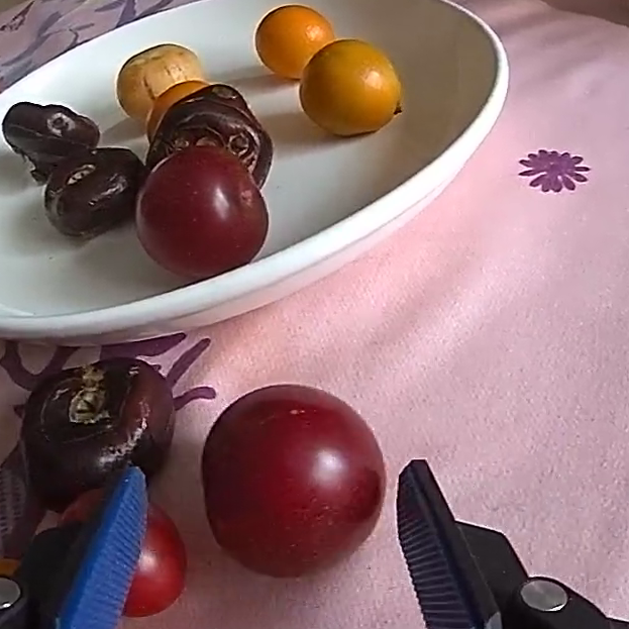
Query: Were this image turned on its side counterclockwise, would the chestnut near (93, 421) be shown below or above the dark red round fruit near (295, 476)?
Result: below
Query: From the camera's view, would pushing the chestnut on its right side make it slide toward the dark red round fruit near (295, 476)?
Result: no
